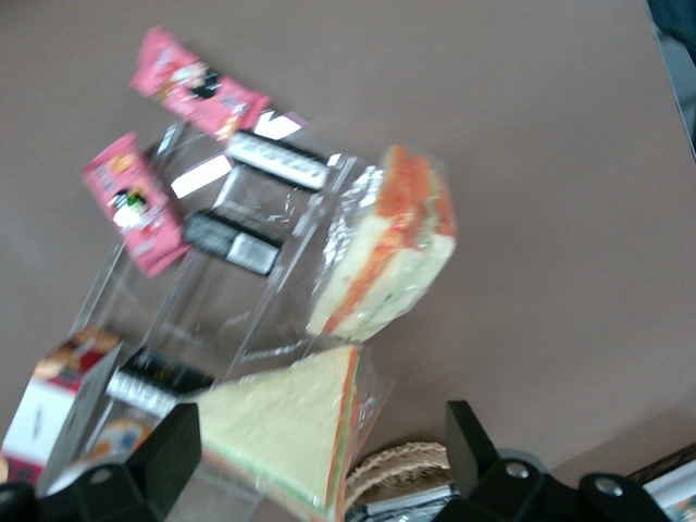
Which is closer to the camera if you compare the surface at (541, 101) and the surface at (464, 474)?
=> the surface at (464, 474)
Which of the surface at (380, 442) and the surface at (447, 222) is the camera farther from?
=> the surface at (380, 442)
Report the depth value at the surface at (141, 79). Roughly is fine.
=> ~37 cm
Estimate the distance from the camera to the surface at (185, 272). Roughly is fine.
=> ~46 cm
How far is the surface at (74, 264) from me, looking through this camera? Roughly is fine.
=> ~46 cm
